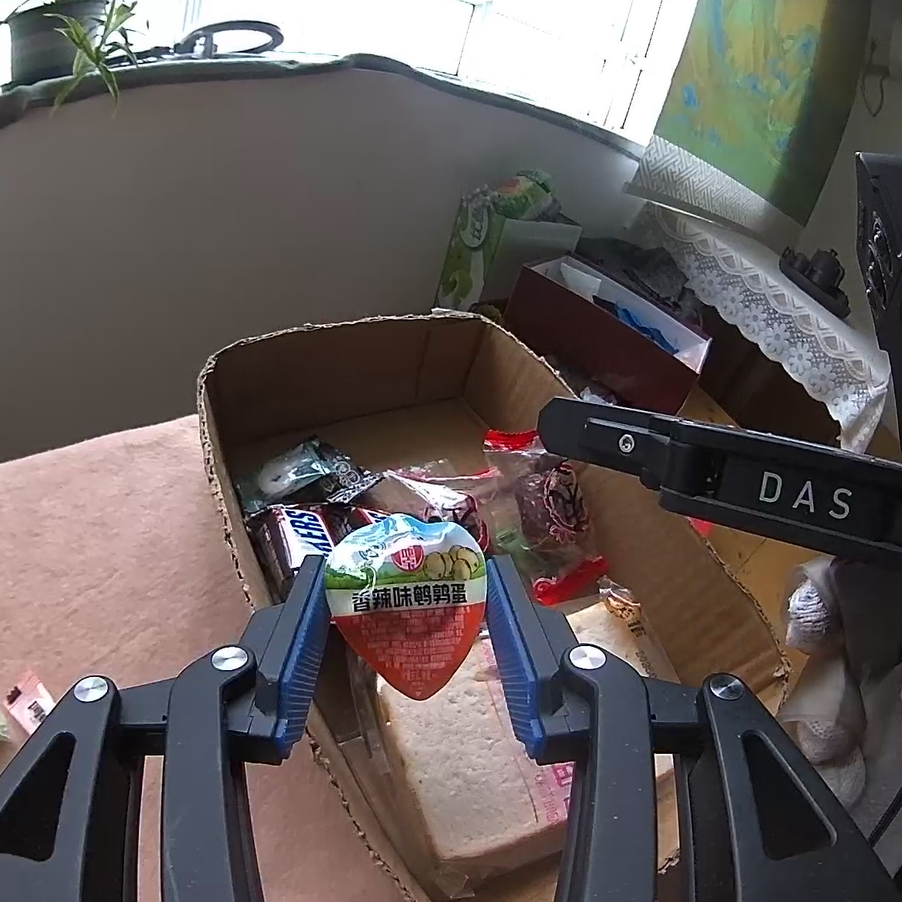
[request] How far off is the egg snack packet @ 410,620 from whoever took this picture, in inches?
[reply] 4.4in
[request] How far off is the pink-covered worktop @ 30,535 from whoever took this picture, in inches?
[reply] 7.1in
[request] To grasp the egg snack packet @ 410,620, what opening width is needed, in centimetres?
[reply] 4.3cm
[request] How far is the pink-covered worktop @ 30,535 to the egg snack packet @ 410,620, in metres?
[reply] 0.202m
